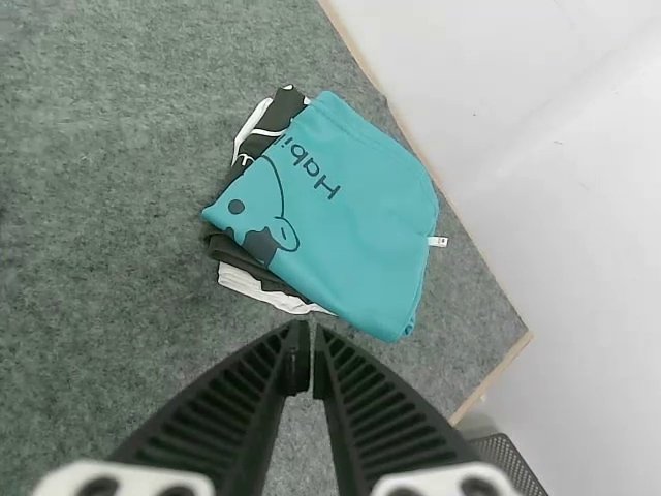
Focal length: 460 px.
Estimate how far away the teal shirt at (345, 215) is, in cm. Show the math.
True size ≈ 14.0 cm
Opposite edges: (265, 152), (422, 276)
Apparent size = √((422 - 265)² + (276 - 152)²) = 200 px
Depth = focal length · true size / apparent size = 460 · 14.0 / 200 = 32.2 cm
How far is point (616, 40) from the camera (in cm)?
38.3
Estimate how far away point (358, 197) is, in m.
0.336
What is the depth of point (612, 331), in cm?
48.1
